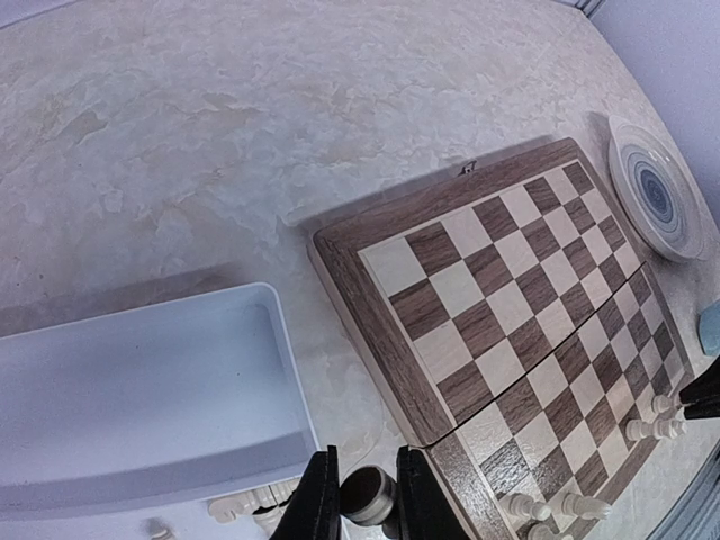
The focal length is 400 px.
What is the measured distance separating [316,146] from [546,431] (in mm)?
260

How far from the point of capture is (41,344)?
7.03 inches

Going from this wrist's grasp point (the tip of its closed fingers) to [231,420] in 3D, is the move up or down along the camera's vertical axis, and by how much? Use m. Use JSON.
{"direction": "down", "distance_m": 0.035}

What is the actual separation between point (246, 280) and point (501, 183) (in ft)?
0.659

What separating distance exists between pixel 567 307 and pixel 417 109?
20.7cm

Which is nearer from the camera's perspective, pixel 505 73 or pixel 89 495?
pixel 89 495

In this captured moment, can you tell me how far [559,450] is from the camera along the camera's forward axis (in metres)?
0.232

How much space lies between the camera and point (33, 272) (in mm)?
199

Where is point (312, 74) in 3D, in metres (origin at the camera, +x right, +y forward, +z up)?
(-0.042, 0.309, 0.167)

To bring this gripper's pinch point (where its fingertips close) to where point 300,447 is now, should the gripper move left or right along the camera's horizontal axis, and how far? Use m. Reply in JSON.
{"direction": "left", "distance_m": 0.036}

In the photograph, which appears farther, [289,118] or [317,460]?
[289,118]

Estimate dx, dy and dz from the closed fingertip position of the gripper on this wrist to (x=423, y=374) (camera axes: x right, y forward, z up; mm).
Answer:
(35, 130, -9)

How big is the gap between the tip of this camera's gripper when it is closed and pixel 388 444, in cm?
14.8

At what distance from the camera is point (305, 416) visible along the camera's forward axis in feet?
0.632

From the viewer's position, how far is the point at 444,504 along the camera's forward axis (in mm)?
68

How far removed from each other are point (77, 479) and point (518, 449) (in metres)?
0.274

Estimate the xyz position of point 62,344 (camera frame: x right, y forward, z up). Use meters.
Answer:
(-0.179, 0.189, -0.044)

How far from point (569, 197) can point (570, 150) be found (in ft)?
0.202

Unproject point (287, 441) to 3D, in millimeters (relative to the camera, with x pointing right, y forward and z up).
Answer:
(-43, 214, -99)

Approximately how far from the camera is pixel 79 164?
230 millimetres

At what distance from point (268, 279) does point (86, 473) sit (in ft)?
0.554

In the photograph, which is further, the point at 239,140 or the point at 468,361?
the point at 239,140

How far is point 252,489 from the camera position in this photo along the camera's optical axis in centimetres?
18.7

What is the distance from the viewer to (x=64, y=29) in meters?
0.260

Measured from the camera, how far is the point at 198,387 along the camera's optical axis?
21.0 centimetres

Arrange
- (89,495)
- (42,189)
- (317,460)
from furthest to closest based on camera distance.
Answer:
(42,189) → (89,495) → (317,460)

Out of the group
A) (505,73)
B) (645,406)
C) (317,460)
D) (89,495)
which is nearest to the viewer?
(317,460)
